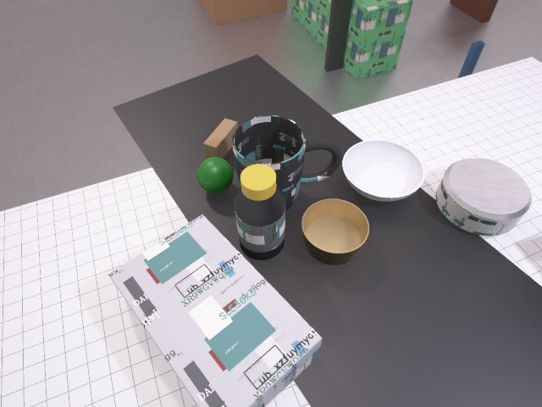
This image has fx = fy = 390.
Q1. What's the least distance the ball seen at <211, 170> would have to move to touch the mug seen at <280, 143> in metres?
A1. around 0.009 meters

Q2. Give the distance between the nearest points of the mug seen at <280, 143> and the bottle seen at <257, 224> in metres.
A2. around 0.005 meters

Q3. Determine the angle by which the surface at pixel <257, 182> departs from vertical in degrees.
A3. around 90°

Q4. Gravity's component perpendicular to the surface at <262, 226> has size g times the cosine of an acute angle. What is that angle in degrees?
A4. around 90°

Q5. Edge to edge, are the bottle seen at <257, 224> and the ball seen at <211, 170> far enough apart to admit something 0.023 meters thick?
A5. yep

